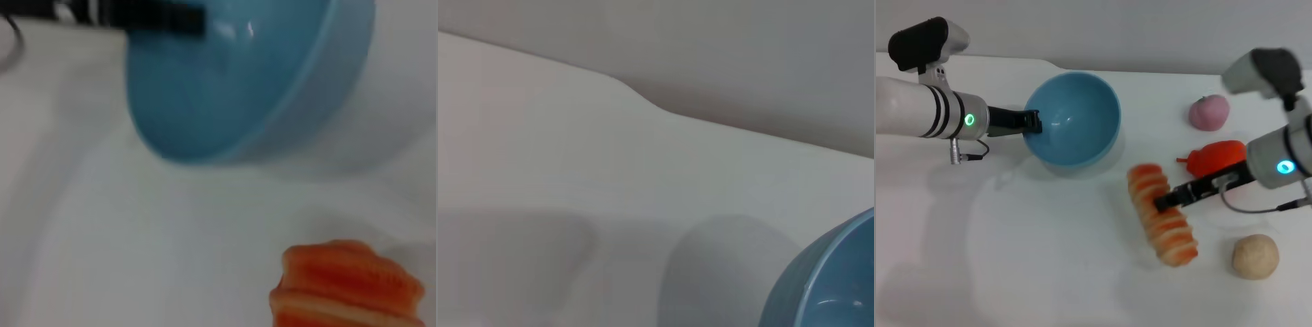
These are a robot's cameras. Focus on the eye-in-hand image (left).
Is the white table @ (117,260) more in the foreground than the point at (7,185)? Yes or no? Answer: Yes.
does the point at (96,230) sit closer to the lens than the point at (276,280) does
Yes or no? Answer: No.
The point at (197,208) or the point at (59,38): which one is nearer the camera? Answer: The point at (197,208) is closest.
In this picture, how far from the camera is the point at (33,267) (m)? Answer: Its depth is about 0.370 m.
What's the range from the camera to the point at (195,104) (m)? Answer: 0.301 m.
